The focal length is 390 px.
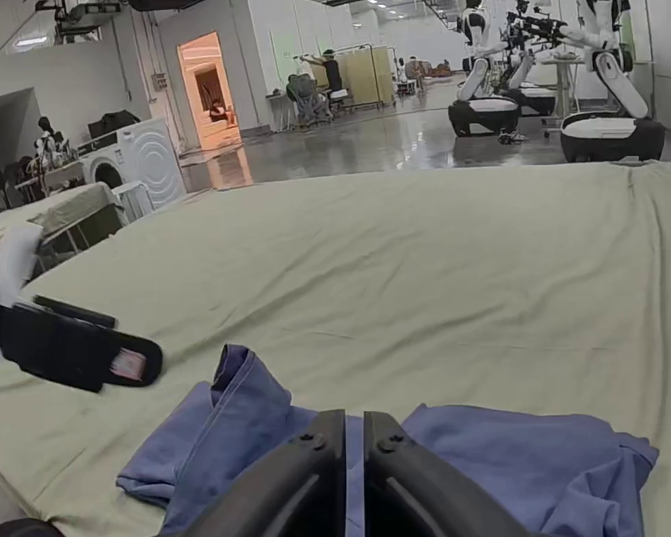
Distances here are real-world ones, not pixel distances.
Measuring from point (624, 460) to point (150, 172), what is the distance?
10.546 feet

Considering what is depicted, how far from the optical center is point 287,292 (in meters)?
0.606

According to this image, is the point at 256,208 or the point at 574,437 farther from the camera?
the point at 256,208

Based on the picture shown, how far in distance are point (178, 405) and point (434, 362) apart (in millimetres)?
297

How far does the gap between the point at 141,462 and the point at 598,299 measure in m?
0.553

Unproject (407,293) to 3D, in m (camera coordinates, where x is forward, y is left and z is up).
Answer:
(0.540, -0.101, -0.035)

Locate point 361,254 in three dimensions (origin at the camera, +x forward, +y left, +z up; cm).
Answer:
(68.4, -4.6, 2.5)

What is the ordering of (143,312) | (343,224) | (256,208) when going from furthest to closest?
(256,208) > (343,224) > (143,312)

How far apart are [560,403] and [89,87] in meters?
8.545

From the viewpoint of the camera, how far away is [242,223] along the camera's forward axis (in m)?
0.993

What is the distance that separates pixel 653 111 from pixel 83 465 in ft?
15.820

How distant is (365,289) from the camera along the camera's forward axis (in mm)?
575

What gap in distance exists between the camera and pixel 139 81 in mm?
6773

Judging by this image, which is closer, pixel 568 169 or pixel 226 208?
pixel 568 169

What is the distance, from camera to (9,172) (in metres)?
5.300

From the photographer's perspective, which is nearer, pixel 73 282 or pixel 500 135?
pixel 73 282

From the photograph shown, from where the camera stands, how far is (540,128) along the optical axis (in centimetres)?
363.0

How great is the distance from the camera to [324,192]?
1092 millimetres

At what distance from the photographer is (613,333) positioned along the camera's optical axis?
0.365 metres

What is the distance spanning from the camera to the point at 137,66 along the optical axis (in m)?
6.629

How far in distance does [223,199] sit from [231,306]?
78.1 cm

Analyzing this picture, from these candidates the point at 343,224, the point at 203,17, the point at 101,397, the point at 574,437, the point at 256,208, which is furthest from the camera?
the point at 203,17

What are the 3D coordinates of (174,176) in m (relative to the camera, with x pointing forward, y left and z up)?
(3.066, 1.368, 0.771)
